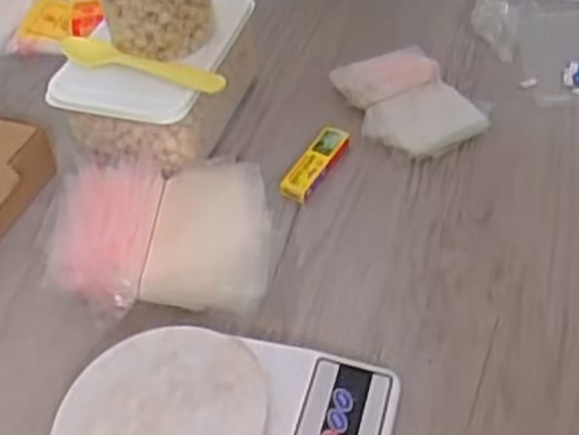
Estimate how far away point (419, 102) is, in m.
0.79
